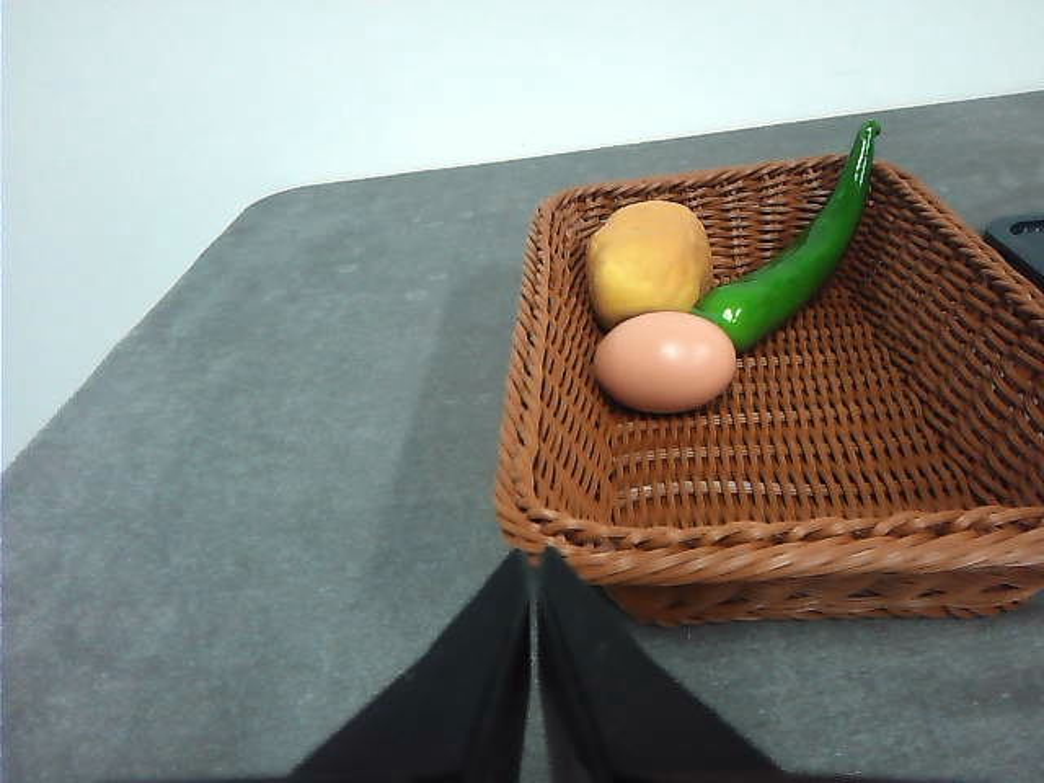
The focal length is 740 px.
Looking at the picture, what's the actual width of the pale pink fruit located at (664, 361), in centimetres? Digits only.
5.9

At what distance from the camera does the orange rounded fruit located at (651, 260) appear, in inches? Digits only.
13.5

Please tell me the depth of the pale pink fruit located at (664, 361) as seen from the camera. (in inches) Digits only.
11.9

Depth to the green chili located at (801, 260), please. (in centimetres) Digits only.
36.6

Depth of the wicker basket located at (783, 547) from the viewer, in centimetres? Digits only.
19.1

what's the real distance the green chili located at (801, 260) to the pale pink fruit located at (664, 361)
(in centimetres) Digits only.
11.4

